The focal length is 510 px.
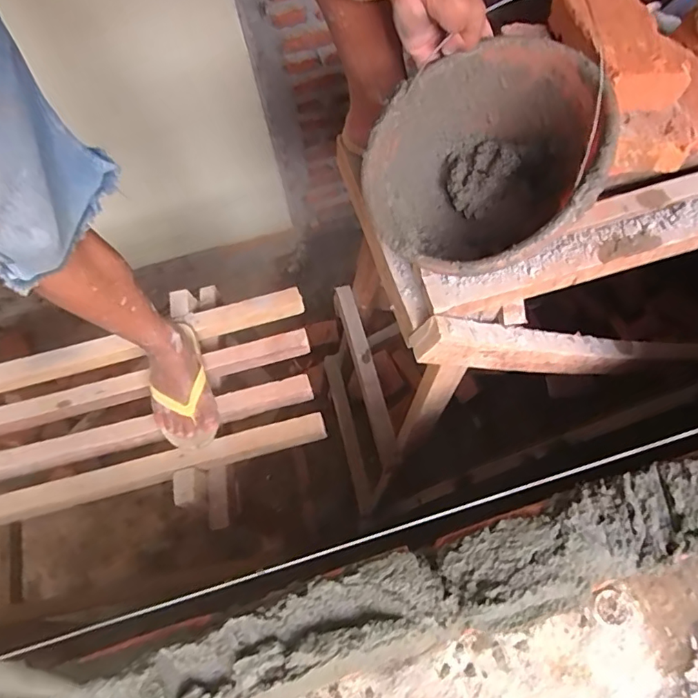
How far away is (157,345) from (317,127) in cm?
142.5

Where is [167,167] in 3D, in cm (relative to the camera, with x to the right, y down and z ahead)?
(-78.4, -78.6, 221.9)

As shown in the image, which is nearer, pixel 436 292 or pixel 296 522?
pixel 436 292

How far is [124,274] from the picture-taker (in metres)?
0.757

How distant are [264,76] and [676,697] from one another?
233.9 centimetres

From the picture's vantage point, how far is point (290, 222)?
2.239 m

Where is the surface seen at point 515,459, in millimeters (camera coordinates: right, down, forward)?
(488, 320, 1475)

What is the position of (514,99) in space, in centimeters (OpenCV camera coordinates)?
(18.7, -28.1, 55.6)

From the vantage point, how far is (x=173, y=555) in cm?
198.4

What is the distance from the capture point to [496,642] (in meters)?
1.737

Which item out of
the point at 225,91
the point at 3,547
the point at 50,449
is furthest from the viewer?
the point at 225,91

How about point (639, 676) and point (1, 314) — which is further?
point (1, 314)

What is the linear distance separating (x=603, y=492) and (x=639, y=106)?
46.4 centimetres

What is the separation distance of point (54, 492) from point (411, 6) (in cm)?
85.3

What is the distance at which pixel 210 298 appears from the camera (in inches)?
41.82

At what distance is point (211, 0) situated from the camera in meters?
1.959

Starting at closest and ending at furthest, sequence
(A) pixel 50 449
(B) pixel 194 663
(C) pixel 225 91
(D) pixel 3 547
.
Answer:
(B) pixel 194 663, (A) pixel 50 449, (D) pixel 3 547, (C) pixel 225 91

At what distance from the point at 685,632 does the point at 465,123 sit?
1.924 metres

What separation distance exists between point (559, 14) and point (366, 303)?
760 millimetres

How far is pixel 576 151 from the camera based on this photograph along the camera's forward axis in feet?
1.762

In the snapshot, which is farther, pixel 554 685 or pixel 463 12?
pixel 554 685

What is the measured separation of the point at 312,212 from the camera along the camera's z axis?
7.062ft

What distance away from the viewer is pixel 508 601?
531mm
